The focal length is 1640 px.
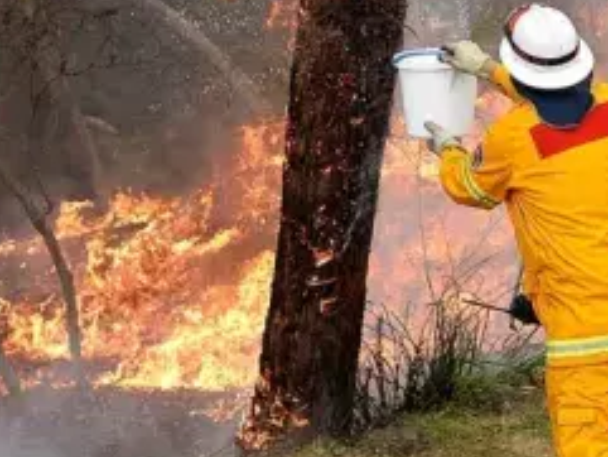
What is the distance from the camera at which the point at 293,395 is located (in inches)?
275

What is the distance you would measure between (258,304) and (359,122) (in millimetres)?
6851

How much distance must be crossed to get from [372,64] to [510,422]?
1563 mm

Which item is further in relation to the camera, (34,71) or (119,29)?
(119,29)

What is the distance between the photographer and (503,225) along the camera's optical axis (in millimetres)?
15688

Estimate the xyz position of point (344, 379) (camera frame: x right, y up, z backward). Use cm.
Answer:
(17, -64, -700)

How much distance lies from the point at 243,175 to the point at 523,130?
462 inches

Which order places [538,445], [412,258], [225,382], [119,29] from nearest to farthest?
[538,445] < [225,382] < [412,258] < [119,29]

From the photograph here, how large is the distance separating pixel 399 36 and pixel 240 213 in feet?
30.8

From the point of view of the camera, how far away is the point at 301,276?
270 inches

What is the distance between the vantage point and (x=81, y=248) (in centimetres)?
1594

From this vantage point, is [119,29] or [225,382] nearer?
[225,382]

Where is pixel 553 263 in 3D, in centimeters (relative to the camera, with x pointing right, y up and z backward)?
(70, -10, -456)

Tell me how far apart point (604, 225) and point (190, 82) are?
14.0m

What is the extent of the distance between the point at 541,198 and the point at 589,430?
0.66m

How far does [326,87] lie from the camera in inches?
259

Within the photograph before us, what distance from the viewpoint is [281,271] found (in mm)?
6914

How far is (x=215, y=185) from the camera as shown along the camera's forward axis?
53.8 ft

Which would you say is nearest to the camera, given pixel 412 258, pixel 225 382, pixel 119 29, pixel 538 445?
pixel 538 445

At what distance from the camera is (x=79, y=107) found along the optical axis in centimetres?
1805

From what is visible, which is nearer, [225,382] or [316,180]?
[316,180]

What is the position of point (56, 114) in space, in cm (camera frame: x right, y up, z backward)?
(-257, 118, -1720)

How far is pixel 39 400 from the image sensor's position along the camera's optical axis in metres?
12.3
